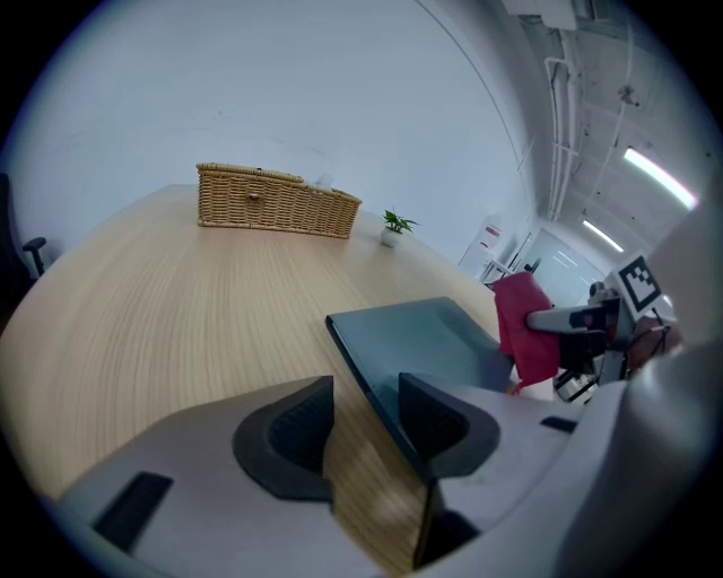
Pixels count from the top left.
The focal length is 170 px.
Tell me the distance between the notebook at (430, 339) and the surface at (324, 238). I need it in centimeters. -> Looks like 27.4 cm.
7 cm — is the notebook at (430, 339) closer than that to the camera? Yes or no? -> no
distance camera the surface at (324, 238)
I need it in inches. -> I'd say 13.3 in.
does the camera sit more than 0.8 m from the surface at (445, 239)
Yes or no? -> yes
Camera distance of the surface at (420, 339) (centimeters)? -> About 17.2 cm.
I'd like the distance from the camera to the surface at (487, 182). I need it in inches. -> The depth is 55.0 in.
